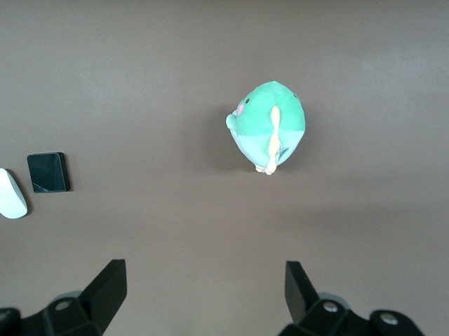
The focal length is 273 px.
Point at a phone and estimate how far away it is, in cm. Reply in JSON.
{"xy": [48, 172], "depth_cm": 57.3}
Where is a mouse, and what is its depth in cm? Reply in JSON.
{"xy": [12, 194], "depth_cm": 58.5}
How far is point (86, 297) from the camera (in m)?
0.112
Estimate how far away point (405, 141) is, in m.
0.543
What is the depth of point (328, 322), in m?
0.096
